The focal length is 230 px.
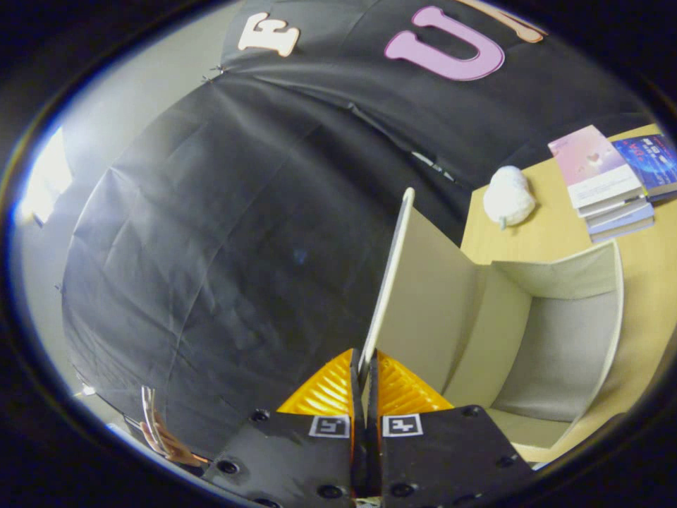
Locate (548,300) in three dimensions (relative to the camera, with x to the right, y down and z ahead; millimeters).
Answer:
(364, 90, 274)

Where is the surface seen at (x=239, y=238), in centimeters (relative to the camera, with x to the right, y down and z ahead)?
(-28.1, -5.1, 61.2)

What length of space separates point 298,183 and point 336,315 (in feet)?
1.485

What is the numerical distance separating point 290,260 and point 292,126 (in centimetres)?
53.2

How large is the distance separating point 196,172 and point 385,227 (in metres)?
0.653

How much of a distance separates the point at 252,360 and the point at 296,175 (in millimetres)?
628

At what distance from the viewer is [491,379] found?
0.251m

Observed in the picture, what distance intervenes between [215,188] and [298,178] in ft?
0.866

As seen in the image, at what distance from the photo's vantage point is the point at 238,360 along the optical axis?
547 millimetres

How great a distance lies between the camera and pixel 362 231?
26.47 inches

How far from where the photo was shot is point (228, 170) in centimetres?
63.0

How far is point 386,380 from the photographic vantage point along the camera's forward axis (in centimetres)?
9.7

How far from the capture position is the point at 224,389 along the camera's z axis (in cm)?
51.6

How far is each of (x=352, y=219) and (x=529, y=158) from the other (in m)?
0.679

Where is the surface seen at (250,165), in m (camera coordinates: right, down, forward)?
(-0.282, -0.317, 0.643)

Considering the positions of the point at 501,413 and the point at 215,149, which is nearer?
the point at 501,413

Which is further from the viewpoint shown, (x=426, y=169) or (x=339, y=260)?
(x=426, y=169)

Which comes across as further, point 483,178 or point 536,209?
point 483,178

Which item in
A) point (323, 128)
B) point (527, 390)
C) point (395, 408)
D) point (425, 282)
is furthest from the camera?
point (323, 128)

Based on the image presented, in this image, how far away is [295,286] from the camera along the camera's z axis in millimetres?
620

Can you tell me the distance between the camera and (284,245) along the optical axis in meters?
0.632

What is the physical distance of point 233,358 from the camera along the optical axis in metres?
0.546

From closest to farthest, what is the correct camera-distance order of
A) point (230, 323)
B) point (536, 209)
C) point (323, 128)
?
point (536, 209)
point (230, 323)
point (323, 128)
